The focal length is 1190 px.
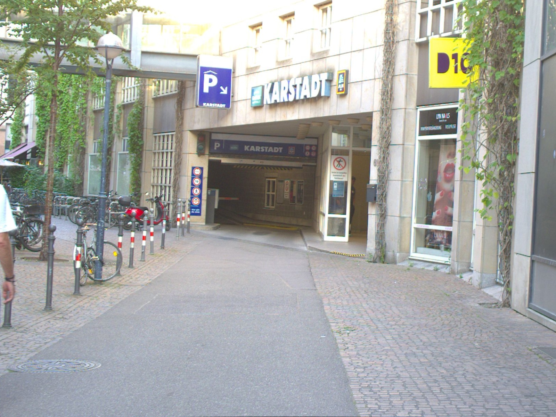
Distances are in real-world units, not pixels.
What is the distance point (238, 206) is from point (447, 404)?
42.1m

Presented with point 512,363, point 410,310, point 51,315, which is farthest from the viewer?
point 410,310

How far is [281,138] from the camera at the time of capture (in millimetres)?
39379

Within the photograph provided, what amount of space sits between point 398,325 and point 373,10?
1450 cm

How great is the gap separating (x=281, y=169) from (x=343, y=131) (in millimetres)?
8949

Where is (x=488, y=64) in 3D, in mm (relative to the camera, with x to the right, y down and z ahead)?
(2800, -1906, 15817)

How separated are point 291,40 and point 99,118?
23679 millimetres

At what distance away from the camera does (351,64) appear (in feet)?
91.4

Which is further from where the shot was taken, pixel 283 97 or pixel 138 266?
pixel 283 97

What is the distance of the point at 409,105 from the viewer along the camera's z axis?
82.1ft

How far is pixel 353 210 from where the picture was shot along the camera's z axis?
115 ft

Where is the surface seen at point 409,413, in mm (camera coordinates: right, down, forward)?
(909, 1411, 8264)

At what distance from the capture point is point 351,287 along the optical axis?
1871 cm

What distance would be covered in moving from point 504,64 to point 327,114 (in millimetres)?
13108

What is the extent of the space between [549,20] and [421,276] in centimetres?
797

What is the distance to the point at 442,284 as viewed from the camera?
65.5 feet

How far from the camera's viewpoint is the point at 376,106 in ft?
87.0

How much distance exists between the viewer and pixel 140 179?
44.2m

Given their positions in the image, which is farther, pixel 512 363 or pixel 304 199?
pixel 304 199

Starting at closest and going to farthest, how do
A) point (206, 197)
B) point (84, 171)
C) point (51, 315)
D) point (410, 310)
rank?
point (51, 315), point (410, 310), point (206, 197), point (84, 171)

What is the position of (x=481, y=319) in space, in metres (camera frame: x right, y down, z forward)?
(2.49, 1.35, 14.56)

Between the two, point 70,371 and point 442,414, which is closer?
point 442,414

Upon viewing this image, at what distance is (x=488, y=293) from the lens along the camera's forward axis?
60.7 ft
